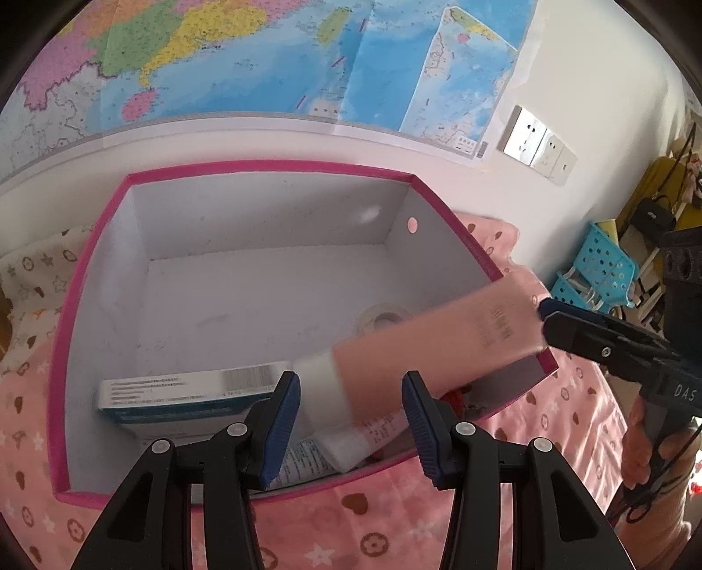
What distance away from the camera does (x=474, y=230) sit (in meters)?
0.390

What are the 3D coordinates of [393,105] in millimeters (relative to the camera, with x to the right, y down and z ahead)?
(44, -216, 226)

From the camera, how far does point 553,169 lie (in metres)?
0.357

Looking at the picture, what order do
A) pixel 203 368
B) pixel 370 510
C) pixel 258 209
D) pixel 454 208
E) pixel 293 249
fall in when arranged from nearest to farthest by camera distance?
pixel 370 510 < pixel 203 368 < pixel 258 209 < pixel 293 249 < pixel 454 208

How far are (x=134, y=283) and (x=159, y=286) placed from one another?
32mm

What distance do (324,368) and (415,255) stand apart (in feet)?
0.683

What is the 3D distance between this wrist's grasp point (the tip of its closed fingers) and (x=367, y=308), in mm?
142

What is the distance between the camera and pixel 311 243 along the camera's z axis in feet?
0.989

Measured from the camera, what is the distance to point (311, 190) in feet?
0.803

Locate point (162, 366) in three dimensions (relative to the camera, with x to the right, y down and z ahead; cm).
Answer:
(-15.3, 4.7, 17.5)

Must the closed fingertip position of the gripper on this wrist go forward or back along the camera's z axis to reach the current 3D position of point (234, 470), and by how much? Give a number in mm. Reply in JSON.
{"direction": "back", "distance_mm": 73}

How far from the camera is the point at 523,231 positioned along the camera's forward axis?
48.6cm

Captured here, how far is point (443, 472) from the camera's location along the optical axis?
2.47 inches

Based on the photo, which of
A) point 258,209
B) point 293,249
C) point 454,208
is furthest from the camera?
point 454,208

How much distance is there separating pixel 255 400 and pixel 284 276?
158 millimetres

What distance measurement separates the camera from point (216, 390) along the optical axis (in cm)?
12.1

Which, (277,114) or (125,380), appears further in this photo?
(277,114)

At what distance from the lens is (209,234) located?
23.8cm

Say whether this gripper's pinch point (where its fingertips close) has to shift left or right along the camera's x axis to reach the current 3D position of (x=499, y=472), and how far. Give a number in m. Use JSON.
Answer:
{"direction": "right", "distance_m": 0.040}

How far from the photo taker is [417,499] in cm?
16.6

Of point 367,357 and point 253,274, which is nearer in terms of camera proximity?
point 367,357

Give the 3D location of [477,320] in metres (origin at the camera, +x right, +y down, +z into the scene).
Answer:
(0.073, 0.007, 0.146)

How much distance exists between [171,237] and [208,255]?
0.047 meters

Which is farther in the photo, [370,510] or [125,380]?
[370,510]

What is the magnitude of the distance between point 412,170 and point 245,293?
247 mm

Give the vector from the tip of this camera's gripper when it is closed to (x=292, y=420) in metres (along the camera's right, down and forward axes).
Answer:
(-0.023, 0.009, -0.034)

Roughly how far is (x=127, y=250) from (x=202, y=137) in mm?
125
